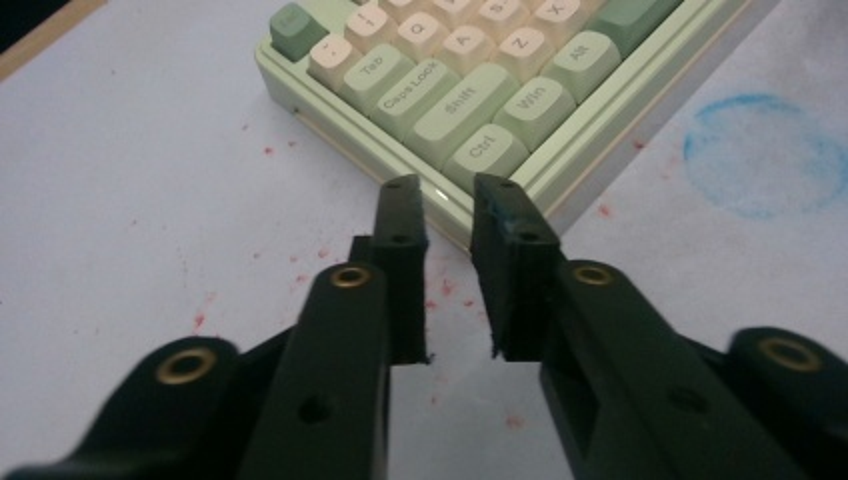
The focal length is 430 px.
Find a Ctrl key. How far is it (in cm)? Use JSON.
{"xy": [493, 155], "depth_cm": 13.1}
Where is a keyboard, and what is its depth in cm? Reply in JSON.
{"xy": [519, 91], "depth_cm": 14.1}
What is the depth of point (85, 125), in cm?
24.5
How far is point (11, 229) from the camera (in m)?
0.220
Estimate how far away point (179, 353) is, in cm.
6.2
